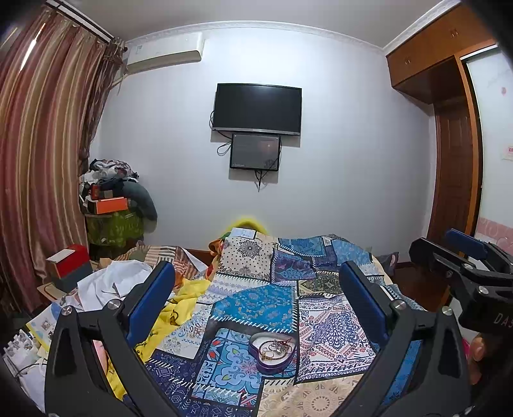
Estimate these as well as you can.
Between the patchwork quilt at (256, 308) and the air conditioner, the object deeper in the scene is the air conditioner.
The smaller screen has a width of 15.1 in.
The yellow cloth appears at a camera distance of 19.9 in.
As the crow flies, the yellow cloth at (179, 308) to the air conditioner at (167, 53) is 79.3 in.
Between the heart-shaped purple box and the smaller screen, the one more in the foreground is the heart-shaped purple box.
